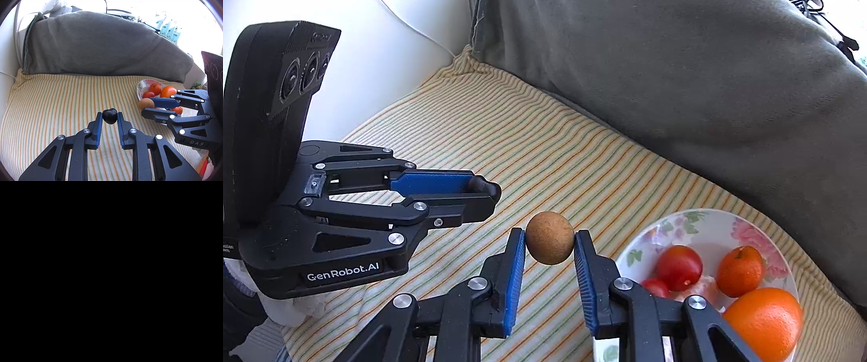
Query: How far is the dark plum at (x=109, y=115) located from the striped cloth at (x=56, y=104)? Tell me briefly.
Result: Best guess: 139 millimetres.
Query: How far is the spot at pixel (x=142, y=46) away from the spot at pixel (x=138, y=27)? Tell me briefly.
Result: Around 64 millimetres, point to point.
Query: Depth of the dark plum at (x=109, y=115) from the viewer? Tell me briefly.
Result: Somewhere near 113 millimetres.
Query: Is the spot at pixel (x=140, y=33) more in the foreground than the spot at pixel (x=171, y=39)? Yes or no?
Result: Yes
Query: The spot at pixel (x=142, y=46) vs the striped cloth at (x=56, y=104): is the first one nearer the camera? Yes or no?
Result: No
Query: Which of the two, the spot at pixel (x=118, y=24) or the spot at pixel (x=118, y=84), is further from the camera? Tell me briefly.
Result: That's the spot at pixel (x=118, y=84).
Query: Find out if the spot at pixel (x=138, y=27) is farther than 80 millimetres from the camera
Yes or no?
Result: Yes
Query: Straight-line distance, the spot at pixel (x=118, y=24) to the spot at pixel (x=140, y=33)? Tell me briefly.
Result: ~71 millimetres
